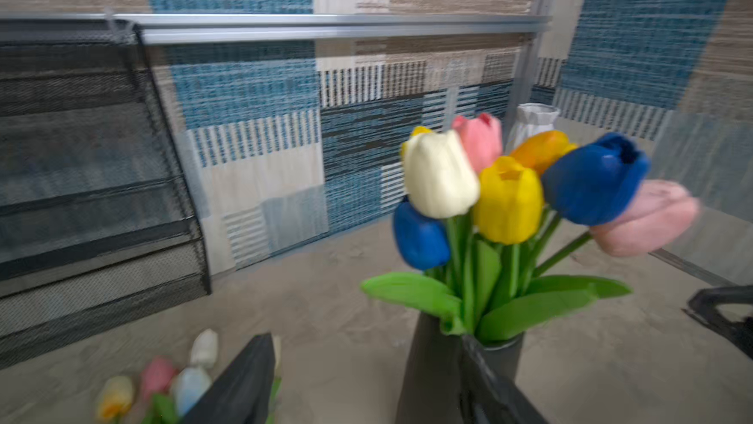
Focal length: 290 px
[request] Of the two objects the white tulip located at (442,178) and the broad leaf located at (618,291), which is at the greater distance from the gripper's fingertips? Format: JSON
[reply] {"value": "broad leaf"}
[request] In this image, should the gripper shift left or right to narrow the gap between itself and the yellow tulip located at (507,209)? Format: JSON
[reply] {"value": "right"}
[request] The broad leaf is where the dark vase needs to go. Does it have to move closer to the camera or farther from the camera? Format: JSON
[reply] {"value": "closer"}
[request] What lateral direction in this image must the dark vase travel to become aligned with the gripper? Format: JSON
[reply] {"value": "left"}
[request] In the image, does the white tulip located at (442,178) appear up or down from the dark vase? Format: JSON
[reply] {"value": "up"}
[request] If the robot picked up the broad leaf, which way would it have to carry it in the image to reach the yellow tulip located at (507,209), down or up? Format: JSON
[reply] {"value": "up"}
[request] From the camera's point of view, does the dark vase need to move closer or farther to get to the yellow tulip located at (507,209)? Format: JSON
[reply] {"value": "closer"}
